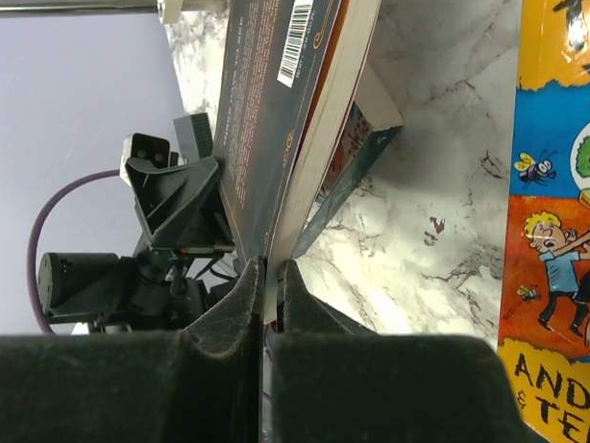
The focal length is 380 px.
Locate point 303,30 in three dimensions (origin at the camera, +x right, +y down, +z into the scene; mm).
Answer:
(3, -68, 132)

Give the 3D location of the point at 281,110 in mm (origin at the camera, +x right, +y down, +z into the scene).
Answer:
(-6, -44, 150)

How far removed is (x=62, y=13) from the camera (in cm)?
32.7

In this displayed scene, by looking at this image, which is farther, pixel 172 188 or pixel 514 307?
pixel 172 188

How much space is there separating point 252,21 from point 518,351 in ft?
0.661

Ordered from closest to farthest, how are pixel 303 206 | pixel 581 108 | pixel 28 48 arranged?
pixel 581 108, pixel 303 206, pixel 28 48

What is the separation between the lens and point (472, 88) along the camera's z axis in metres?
0.158

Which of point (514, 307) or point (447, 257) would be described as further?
point (447, 257)

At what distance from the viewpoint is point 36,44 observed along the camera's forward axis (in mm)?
619

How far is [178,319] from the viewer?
1.463ft

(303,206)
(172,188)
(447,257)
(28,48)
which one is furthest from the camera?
(28,48)

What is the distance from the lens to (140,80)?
0.693 meters

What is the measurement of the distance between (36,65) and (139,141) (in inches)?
16.14

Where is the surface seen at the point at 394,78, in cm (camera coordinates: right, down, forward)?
(5.2, -7.5, 19.7)

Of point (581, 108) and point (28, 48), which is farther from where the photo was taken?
point (28, 48)

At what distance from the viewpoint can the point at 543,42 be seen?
0.361ft

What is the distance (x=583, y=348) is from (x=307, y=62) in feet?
0.431

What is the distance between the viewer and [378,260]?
0.836 feet

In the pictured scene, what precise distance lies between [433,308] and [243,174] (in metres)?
0.133

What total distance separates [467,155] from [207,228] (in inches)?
9.06

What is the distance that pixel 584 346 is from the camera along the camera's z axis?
0.123m

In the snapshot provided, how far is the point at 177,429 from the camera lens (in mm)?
41

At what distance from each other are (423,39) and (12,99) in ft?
2.293
